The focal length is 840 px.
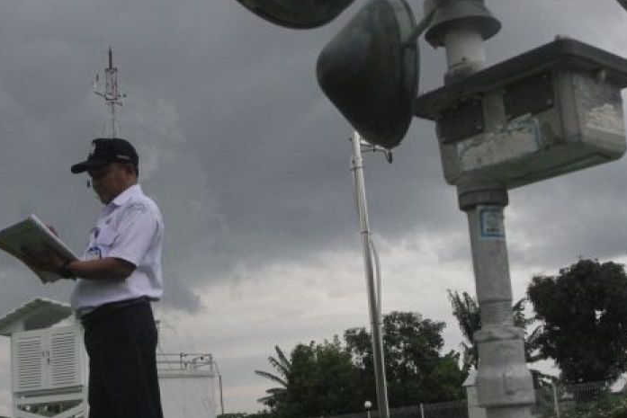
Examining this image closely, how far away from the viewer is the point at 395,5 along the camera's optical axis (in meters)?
1.81

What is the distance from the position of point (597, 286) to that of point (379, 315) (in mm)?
36628

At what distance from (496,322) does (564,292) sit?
1573 inches

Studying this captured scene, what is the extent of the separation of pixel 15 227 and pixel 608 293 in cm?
3882

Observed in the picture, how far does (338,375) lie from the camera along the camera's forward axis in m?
43.7

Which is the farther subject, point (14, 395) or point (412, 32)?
point (14, 395)

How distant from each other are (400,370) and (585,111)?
43518mm

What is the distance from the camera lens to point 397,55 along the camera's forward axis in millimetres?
1803

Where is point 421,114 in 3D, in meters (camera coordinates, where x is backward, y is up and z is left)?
(-1.62, 0.18, -0.21)

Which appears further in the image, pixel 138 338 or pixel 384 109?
pixel 138 338

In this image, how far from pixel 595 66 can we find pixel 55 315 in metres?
7.96

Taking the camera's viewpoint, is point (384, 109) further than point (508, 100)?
Yes

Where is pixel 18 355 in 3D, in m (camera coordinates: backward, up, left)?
(-8.21, -1.45, 2.92)

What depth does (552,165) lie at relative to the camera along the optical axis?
151 centimetres

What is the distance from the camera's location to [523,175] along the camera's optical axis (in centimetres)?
156

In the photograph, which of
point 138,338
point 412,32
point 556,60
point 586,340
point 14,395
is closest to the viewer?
point 556,60

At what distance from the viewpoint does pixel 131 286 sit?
12.0 ft

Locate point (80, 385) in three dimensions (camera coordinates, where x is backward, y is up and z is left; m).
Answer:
(-7.93, -1.68, 2.22)

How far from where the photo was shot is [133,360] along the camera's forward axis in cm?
358

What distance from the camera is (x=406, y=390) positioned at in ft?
138

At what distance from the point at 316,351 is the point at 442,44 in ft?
149

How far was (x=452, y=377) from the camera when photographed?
138ft

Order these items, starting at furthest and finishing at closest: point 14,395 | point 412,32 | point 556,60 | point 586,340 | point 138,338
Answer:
point 586,340 > point 14,395 > point 138,338 > point 412,32 > point 556,60
